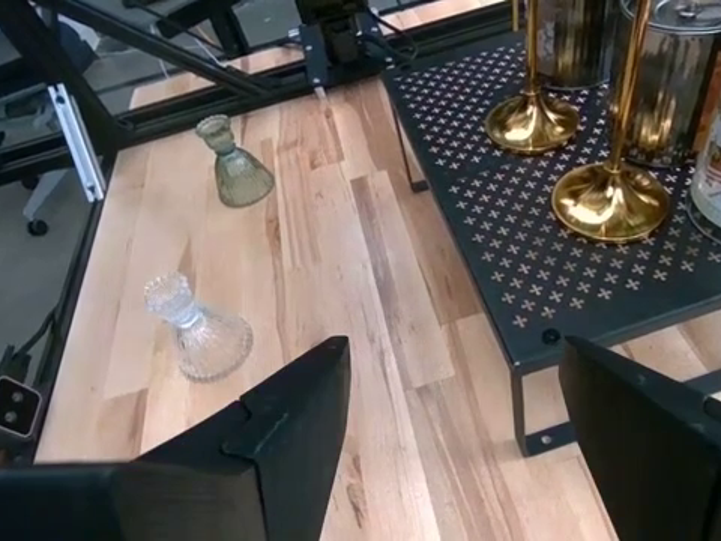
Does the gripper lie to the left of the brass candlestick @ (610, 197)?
yes
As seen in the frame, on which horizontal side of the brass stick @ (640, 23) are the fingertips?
left
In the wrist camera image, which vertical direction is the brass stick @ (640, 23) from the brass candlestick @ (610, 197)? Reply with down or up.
up
